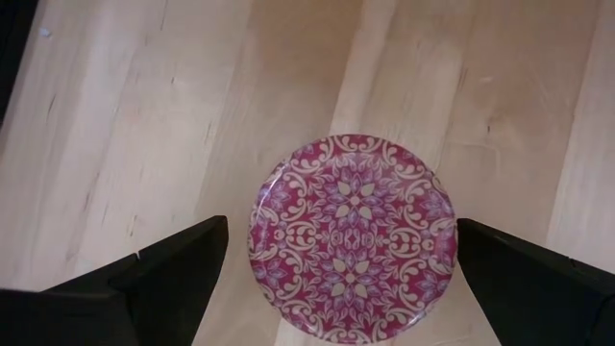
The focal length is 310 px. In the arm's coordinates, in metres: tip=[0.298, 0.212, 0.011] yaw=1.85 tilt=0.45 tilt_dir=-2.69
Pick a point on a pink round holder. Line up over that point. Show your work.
Pink round holder: at (351, 238)
Spot straight below the gripper: (338, 230)
Gap right in the picture ≈ 0.003 m
Gap up in the picture ≈ -0.001 m
Picture right, in the arm's axes = (cos(yaw), sin(yaw)) = (cos(1.85), sin(1.85)) = (-0.276, 0.961)
Picture up, in the arm's axes = (-sin(yaw), cos(yaw)) = (-0.961, -0.276)
Move = gap right * picture right + gap up * picture up = 0.003 * (-0.276, 0.961) + (-0.001) * (-0.961, -0.276) = (0.000, 0.003) m
Target = tip + move = (0.298, 0.212) + (0.000, 0.003) = (0.298, 0.215) m
Distance to move = sqrt(0.000^2 + 0.003^2) = 0.003 m
Already lined up (within 0.02 m)? 0.003 < 0.02, so yes
